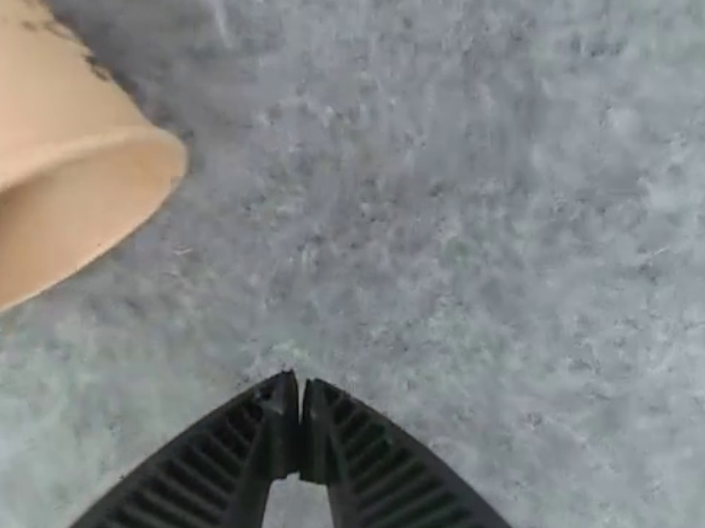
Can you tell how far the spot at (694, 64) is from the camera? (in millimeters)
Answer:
179 mm.
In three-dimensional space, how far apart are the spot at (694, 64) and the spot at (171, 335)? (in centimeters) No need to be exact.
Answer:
My estimate is 16 cm.
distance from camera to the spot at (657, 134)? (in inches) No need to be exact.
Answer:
Estimated at 7 in.
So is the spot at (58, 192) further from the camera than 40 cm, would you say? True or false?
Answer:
False
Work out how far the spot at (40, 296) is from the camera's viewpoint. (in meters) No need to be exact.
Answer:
The spot at (40, 296) sits about 0.17 m away.
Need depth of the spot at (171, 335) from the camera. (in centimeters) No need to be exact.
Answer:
Maybe 17 cm.
